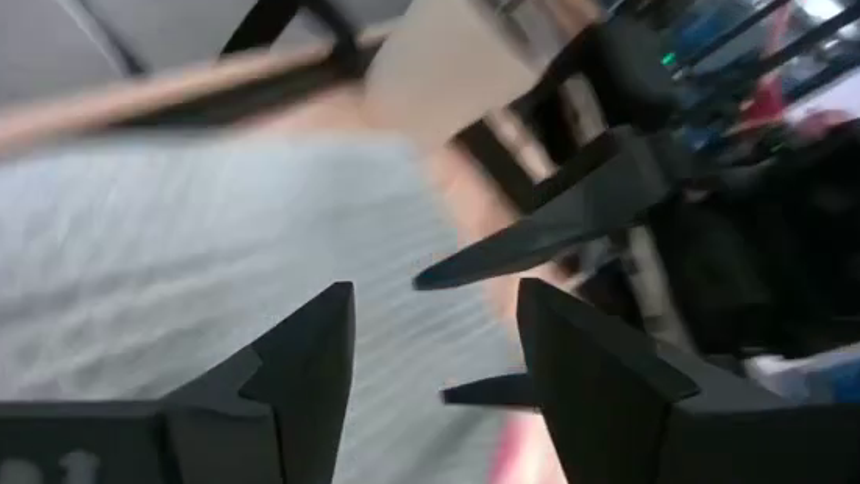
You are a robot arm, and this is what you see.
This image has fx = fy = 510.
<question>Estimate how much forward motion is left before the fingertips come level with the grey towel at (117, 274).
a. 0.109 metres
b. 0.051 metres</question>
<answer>a.</answer>
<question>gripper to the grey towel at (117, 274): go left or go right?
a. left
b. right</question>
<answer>a.</answer>
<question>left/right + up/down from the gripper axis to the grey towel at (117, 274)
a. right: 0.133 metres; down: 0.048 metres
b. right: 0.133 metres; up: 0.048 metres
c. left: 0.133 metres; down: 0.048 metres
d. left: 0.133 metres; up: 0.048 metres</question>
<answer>c.</answer>
